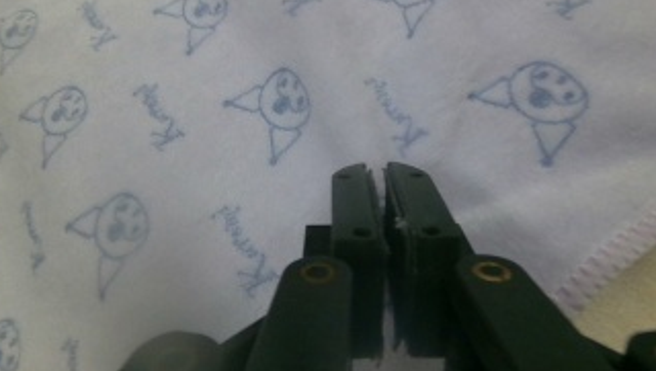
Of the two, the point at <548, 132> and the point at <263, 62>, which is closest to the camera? The point at <548, 132>.
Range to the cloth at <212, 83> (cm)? 17.7 cm.
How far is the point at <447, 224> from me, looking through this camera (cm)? 8.3 cm.
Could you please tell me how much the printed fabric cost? I'm sorry, but the photo doesn't show what the fabric cost, so I can't tell.
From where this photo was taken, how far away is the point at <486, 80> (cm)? 13.9 cm.
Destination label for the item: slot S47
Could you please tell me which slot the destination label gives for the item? The destination label gives slot S47.
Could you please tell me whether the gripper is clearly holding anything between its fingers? No, the fingers look nearly closed, and nothing can clearly be seen held between them.
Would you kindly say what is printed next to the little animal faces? Blue handwriting-style lettering is printed next to the animal faces.
